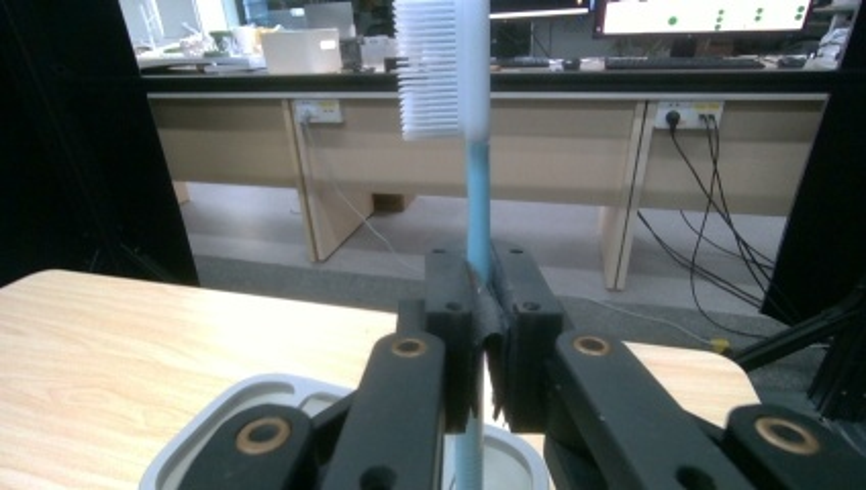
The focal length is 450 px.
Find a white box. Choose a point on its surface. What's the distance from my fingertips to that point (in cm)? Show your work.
Where the fingertips would meet: pixel (467, 270), depth ≈ 11.2 cm
White box: pixel (301, 52), depth ≈ 146.5 cm
Ahead = object depth - fingertip depth = 146.5 - 11.2 = 135.3 cm
Right of the fingertips ≈ -44.4 cm
Down from the fingertips ≈ -64.6 cm
Straight-line distance = sqrt(ahead^2 + right^2 + down^2) = sqrt(135.3^2 + (-44.4)^2 + (-64.6)^2) = 156.4 cm
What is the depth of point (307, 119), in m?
1.551
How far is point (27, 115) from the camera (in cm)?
116.2
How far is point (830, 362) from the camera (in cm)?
105.9
